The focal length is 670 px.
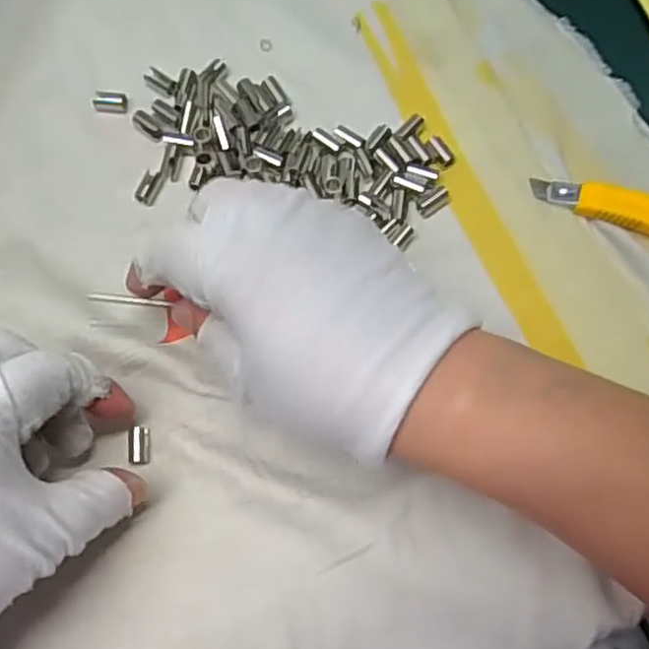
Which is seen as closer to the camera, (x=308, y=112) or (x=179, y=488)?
(x=179, y=488)

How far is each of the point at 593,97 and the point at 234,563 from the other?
270 mm

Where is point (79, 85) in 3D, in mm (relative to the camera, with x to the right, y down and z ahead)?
(-117, -113, 339)

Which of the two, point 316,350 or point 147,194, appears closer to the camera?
point 316,350

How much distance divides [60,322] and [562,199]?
228 millimetres

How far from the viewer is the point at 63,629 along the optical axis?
25.3cm

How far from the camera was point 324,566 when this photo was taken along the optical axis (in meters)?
0.26

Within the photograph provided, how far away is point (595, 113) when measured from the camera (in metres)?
0.33

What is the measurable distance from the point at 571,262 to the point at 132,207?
0.20 meters

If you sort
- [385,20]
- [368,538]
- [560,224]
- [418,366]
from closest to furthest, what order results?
[418,366] < [368,538] < [560,224] < [385,20]

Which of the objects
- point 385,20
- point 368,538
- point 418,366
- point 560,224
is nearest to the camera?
point 418,366

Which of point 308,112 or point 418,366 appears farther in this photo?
point 308,112

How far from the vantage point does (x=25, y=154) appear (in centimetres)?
32.8

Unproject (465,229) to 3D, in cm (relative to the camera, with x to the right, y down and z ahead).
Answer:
(6.4, -4.2, 30.8)

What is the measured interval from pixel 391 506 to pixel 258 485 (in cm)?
5.5

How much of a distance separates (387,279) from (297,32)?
17.4 cm

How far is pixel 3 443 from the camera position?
0.698 feet

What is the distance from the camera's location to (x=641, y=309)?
0.29 meters

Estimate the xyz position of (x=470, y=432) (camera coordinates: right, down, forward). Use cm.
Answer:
(4.7, 3.5, 21.0)

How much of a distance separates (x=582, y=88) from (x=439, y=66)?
0.226 feet

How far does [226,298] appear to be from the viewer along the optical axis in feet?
0.72

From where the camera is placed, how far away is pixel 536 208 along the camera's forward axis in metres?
0.31

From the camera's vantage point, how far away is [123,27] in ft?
1.14
